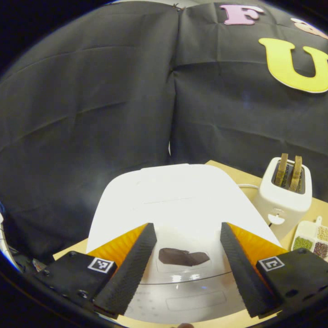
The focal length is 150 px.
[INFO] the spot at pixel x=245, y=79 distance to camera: 18.2in.
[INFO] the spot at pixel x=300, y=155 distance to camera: 16.3in.
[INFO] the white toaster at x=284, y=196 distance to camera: 9.3in.
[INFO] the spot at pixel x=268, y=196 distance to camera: 9.9in.
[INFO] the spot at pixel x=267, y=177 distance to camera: 12.2in.
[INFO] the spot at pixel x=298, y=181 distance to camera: 9.6in.
